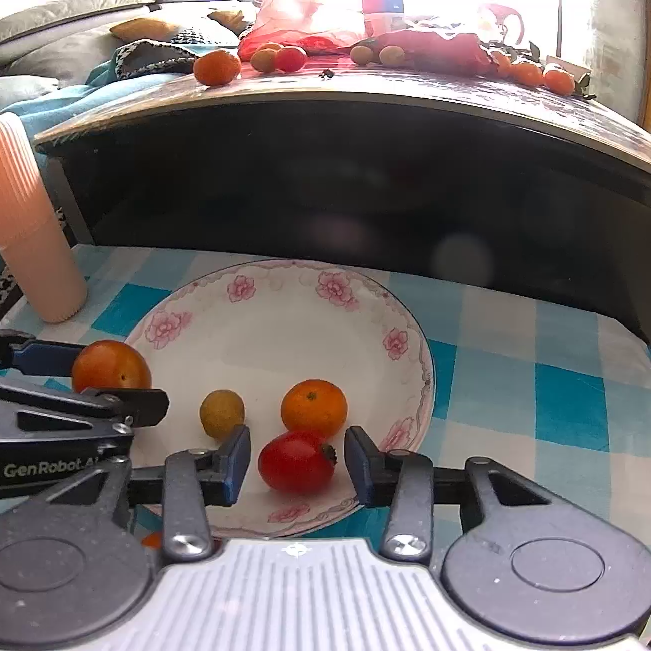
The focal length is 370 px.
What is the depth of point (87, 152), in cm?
26.4
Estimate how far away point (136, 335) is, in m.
0.225
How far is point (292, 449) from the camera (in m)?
0.159
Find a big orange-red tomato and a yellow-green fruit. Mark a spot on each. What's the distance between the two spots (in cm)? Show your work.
Big orange-red tomato: pixel (110, 365), depth ≈ 16.3 cm
Yellow-green fruit: pixel (222, 411), depth ≈ 18.6 cm
Difference across the image ≈ 5.6 cm
Depth difference = 18.6 − 16.3 = 2.3 cm
Distance = √(difference across the image² + depth difference²) = √(5.6² + 2.3²) = 6.1 cm
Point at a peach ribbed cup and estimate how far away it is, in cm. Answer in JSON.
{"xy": [24, 220], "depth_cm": 21.6}
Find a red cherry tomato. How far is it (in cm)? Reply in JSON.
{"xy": [296, 460], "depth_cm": 15.7}
